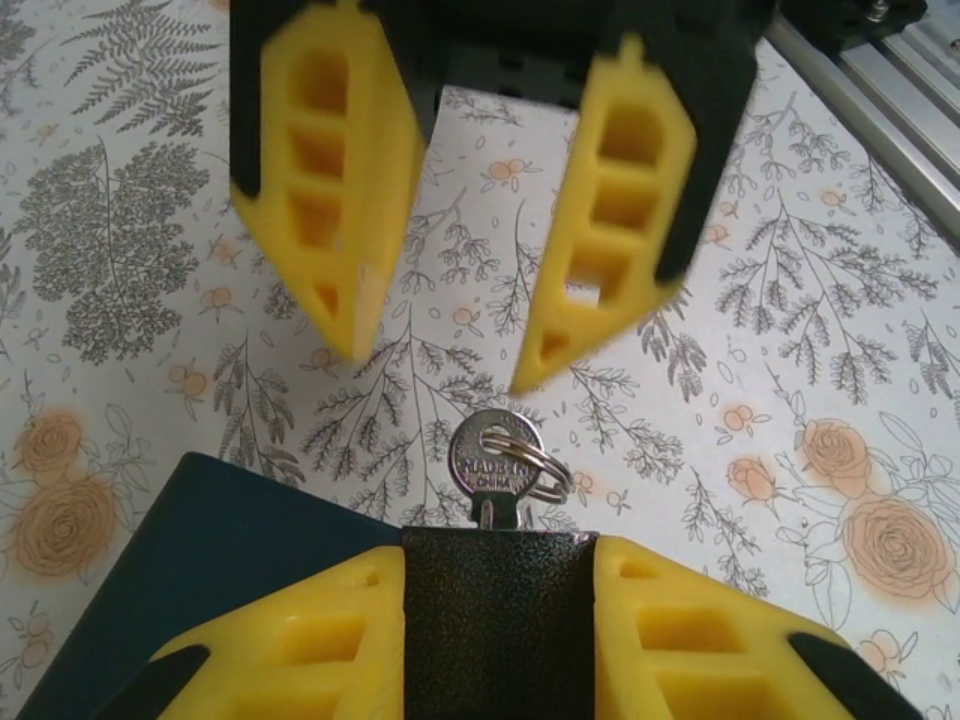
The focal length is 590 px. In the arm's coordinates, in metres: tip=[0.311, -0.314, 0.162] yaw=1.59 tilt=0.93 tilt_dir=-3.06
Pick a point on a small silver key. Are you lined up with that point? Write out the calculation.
Small silver key: at (500, 461)
Where the gripper would land if lowered straight down: (496, 574)
Gap right in the picture ≈ 0.001 m
Gap up in the picture ≈ 0.019 m
Picture right, in the arm's axes = (cos(yaw), sin(yaw)) = (cos(1.59), sin(1.59)) = (-0.019, 1.000)
Picture up, in the arm's axes = (-sin(yaw), cos(yaw)) = (-1.000, -0.019)
Move = gap right * picture right + gap up * picture up = 0.001 * (-0.019, 1.000) + 0.019 * (-1.000, -0.019) = (-0.019, 0.001) m
New position = tip + move = (0.311, -0.314) + (-0.019, 0.001) = (0.292, -0.313) m
Distance to move = sqrt((-0.019)^2 + 0.001^2) = 0.019 m
Lined up (within 0.02 m)? 0.019 < 0.02, so yes
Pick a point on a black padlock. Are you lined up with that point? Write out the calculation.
Black padlock: at (500, 615)
Where the gripper would land if lowered straight down: (496, 574)
Gap right in the picture ≈ 0.001 m
Gap up in the picture ≈ -0.006 m
Picture right, in the arm's axes = (cos(yaw), sin(yaw)) = (cos(1.59), sin(1.59)) = (-0.019, 1.000)
Picture up, in the arm's axes = (-sin(yaw), cos(yaw)) = (-1.000, -0.019)
Move = gap right * picture right + gap up * picture up = 0.001 * (-0.019, 1.000) + (-0.006) * (-1.000, -0.019) = (0.006, 0.001) m
New position = tip + move = (0.311, -0.314) + (0.006, 0.001) = (0.317, -0.313) m
Distance to move = sqrt(0.006^2 + 0.001^2) = 0.006 m
Lined up (within 0.02 m)? 0.006 < 0.02, so yes
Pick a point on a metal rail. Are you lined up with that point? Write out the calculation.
Metal rail: at (885, 75)
Where the gripper would land if lowered straight down: (496, 574)
Gap right in the picture ≈ 0.222 m
Gap up in the picture ≈ 0.290 m
Picture right, in the arm's axes = (cos(yaw), sin(yaw)) = (cos(1.59), sin(1.59)) = (-0.019, 1.000)
Picture up, in the arm's axes = (-sin(yaw), cos(yaw)) = (-1.000, -0.019)
Move = gap right * picture right + gap up * picture up = 0.222 * (-0.019, 1.000) + 0.290 * (-1.000, -0.019) = (-0.294, 0.216) m
New position = tip + move = (0.311, -0.314) + (-0.294, 0.216) = (0.017, -0.098) m
Distance to move = sqrt((-0.294)^2 + 0.216^2) = 0.365 m
Lined up (within 0.02 m)? 0.365 >= 0.02, so no
